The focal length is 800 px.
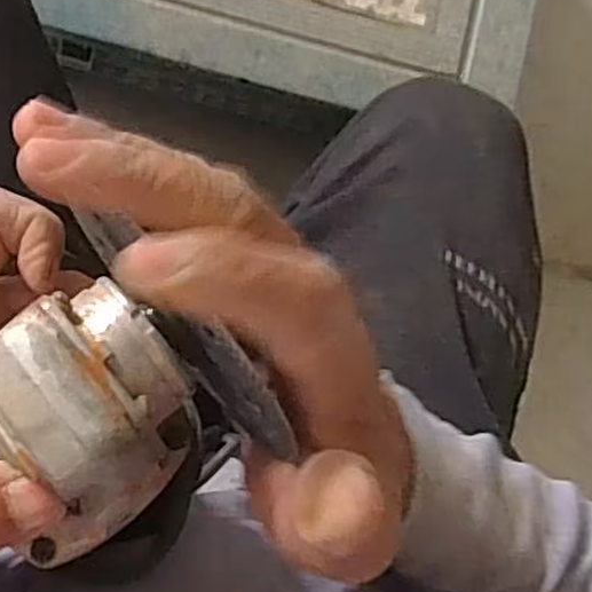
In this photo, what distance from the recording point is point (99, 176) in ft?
0.56

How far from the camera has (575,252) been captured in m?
0.85

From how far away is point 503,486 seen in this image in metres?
0.32

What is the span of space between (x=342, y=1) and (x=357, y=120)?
113 millimetres

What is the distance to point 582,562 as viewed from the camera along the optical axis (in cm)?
32.6

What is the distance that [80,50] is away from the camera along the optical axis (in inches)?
23.64

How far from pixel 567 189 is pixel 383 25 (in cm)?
29.3

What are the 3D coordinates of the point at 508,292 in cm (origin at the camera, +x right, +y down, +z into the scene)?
(12.6, -0.5, 52.8)

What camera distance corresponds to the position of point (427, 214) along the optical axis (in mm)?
520

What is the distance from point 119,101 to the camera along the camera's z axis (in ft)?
2.09

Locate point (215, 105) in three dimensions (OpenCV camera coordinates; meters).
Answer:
(-0.068, -0.159, 0.652)

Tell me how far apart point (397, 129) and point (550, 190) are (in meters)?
0.35

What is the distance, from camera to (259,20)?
0.63 meters

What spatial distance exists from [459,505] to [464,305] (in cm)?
23.3

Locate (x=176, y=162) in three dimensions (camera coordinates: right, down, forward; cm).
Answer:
(-2.8, -3.2, 18.4)

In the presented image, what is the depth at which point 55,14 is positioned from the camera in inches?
22.44
